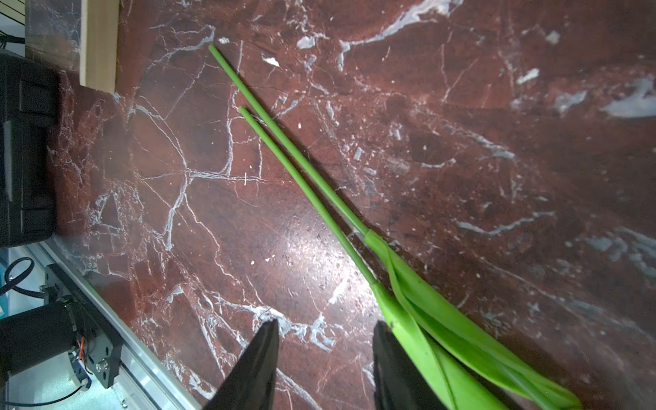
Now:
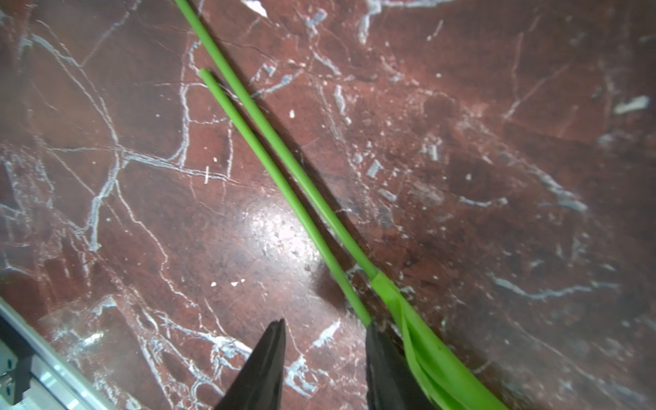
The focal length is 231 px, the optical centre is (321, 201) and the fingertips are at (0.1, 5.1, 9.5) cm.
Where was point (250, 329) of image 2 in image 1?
[281, 296]
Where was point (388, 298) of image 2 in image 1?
[381, 253]
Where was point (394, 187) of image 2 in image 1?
[373, 164]
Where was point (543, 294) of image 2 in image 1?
[497, 230]
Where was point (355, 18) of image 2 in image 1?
[334, 56]
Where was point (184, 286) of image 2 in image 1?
[231, 268]
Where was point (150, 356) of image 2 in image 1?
[207, 332]
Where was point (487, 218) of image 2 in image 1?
[443, 176]
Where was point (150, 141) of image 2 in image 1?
[208, 161]
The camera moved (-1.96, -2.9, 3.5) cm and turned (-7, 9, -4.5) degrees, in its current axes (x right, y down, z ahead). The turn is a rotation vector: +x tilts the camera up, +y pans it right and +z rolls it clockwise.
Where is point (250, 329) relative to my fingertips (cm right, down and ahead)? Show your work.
In image 1: (281, 296)
Lens distortion: small
With the camera's turn undone = (281, 296) rotated by (7, -9, 4.5) degrees = (238, 263)
Parallax in y = 263 - 329 = -66 px
Pixels from centre = 263 - 201 = 62 px
Depth = (focal length · move down - pixels from centre · move ahead) / parallax = (231 · (-2.9) - 62 · 3.5) / (-66) = (-669.9 - 217) / (-66) = -886.9 / (-66) = 13.4 cm
Right of the camera ≈ -4.1 cm
Down from the camera ≈ 6.9 cm
From the fingertips = (right, down, depth) - fingertips = (-4.1, 6.9, 13.4) - (0.1, 5.1, 9.5) = (-4.2, 1.8, 3.9) cm
Between the fingers? no
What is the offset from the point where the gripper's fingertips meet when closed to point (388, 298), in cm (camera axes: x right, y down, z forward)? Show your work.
In image 1: (381, 253)
Lens distortion: small
With the camera's turn undone = (381, 253) rotated by (7, -9, 4.5) degrees = (340, 226)
Parallax in y = 226 - 298 = -72 px
Pixels from centre = 226 - 201 = 25 px
Depth = (focal length · move down - pixels from centre · move ahead) / parallax = (231 · (-2.9) - 25 · 3.5) / (-72) = (-669.9 - 87.5) / (-72) = -757.4 / (-72) = 10.5 cm
Right of the camera ≈ 3.0 cm
Down from the camera ≈ 4.1 cm
From the fingertips = (right, down, depth) - fingertips = (3.0, 4.1, 10.5) - (0.1, 5.1, 9.5) = (2.9, -1.0, 1.0) cm
Between the fingers? maybe
